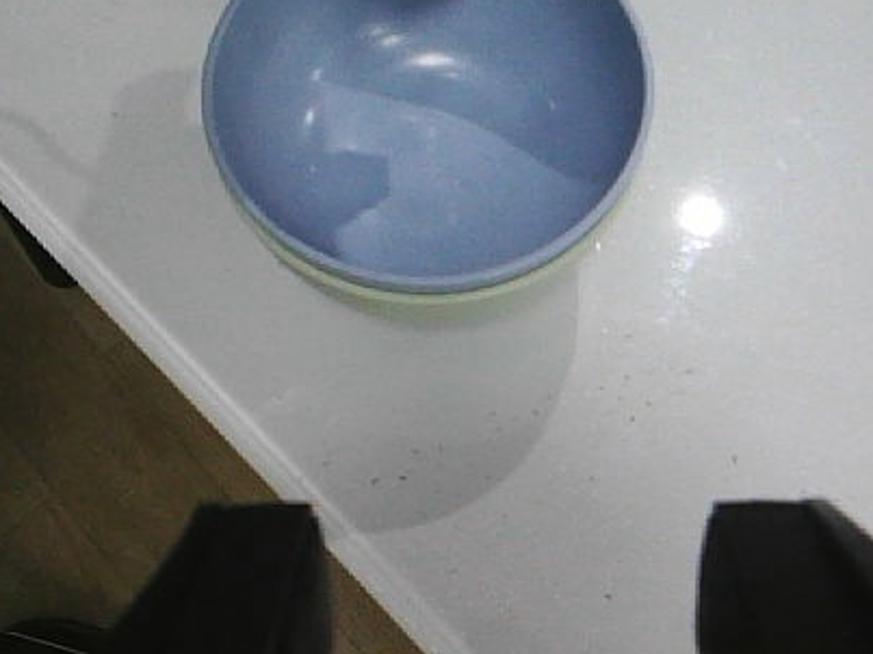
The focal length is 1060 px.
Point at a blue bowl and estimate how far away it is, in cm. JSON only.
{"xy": [425, 135], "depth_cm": 37.5}
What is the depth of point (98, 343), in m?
1.261
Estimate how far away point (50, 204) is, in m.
0.379
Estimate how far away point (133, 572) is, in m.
1.151
